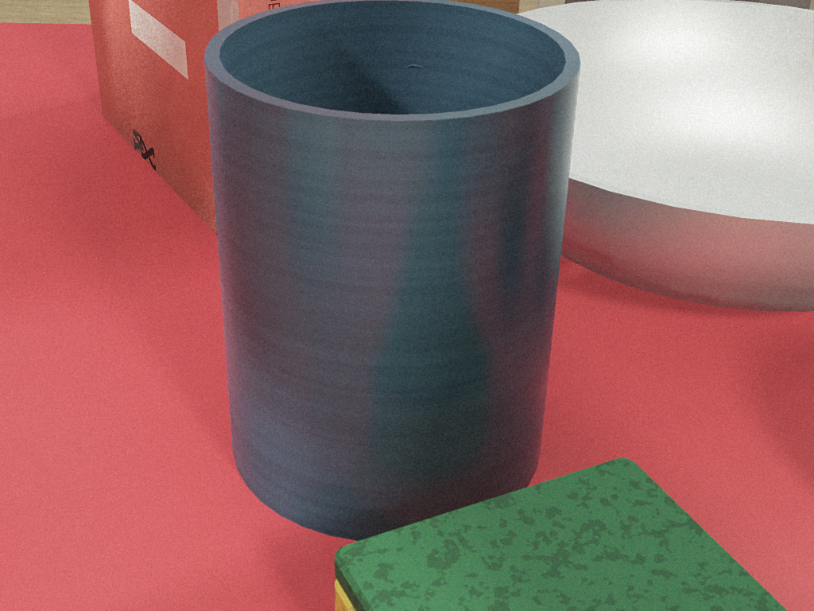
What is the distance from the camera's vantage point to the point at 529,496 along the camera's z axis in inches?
8.97

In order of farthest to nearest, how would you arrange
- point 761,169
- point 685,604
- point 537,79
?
point 761,169, point 537,79, point 685,604

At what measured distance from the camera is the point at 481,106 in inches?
10.72

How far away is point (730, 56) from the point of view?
0.440 m

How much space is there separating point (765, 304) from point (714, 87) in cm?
15.8

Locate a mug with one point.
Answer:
(388, 252)

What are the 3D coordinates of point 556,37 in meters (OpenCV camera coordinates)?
(0.032, -0.057, 0.245)

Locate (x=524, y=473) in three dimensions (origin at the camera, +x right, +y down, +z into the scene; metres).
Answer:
(0.027, 0.039, 0.267)

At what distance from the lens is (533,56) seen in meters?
0.254

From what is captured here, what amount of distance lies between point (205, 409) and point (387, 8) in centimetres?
11.1

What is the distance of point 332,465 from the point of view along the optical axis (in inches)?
9.66

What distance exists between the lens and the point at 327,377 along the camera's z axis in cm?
23.4

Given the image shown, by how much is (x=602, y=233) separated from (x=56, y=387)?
0.150m

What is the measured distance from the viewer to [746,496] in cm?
27.1

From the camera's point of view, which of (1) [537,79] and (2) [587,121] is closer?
(1) [537,79]

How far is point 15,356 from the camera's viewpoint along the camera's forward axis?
31.5 centimetres

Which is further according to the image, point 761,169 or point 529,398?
point 761,169

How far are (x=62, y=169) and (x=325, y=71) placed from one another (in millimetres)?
183
